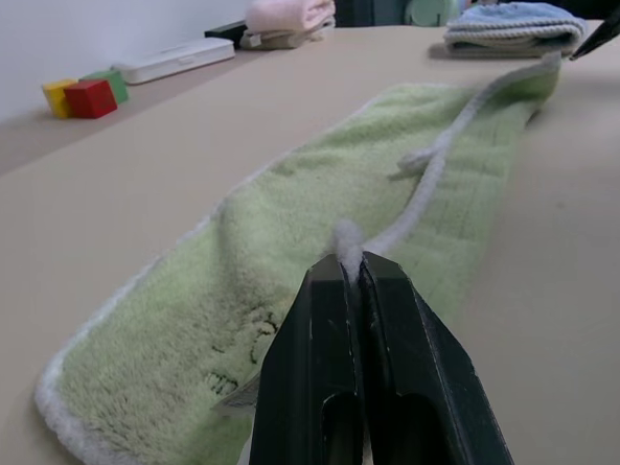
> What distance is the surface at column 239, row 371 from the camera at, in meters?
0.149 m.
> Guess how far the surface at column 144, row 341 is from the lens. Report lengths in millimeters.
170 mm.
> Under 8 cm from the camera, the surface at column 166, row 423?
No.
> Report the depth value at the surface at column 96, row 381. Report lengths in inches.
6.3 in.
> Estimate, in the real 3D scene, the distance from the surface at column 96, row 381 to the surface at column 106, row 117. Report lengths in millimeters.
447 mm.
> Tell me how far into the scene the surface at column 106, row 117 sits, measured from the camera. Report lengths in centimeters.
51.7 cm.
